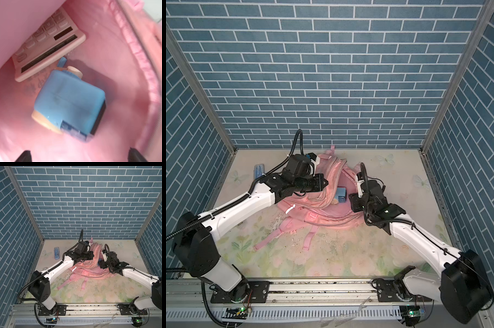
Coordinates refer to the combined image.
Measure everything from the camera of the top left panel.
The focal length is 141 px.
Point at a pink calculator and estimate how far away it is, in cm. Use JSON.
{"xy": [53, 42], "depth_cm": 21.9}
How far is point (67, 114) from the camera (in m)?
0.16
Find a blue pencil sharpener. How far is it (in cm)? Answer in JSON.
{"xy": [69, 103], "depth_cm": 16.5}
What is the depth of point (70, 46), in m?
0.21
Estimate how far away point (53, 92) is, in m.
0.17
